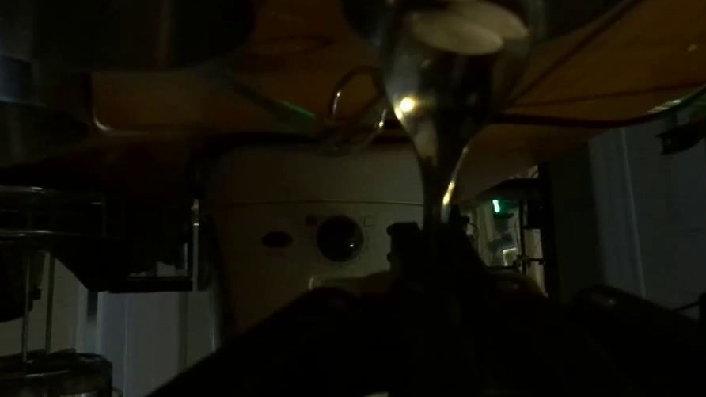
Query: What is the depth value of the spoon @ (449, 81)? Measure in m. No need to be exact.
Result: Roughly 0.14m
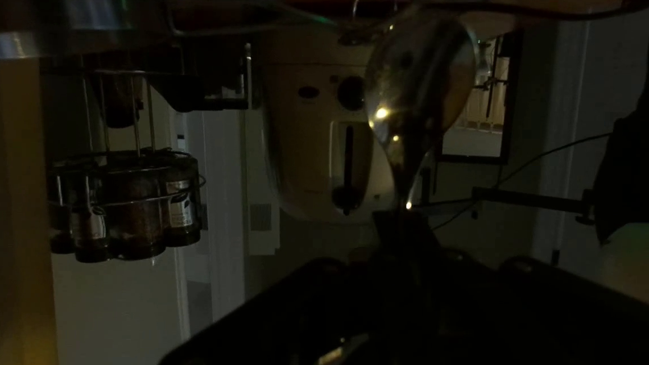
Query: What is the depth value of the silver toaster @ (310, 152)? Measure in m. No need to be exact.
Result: Roughly 0.34m
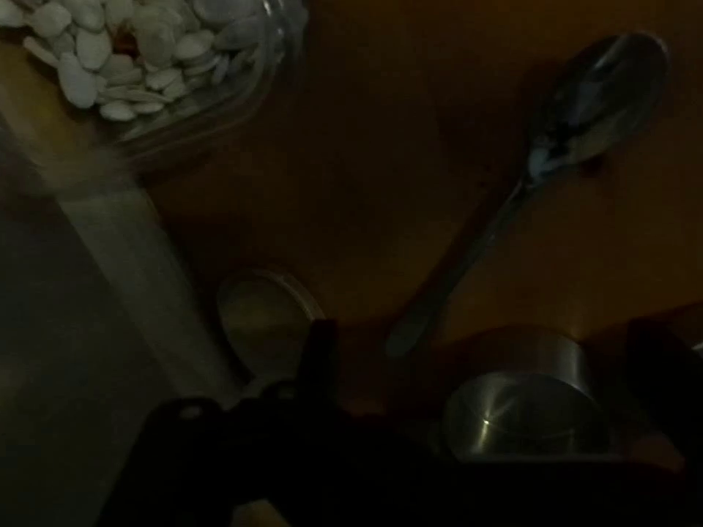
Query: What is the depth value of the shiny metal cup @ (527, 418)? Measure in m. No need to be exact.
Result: Roughly 0.23m
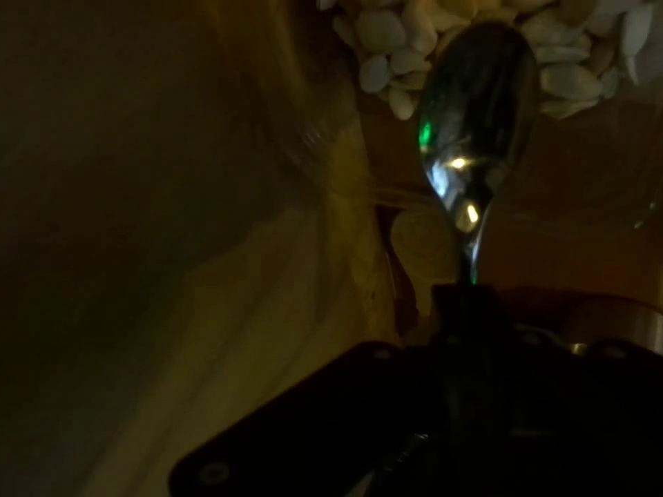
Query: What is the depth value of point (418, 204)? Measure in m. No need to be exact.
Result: Roughly 0.28m
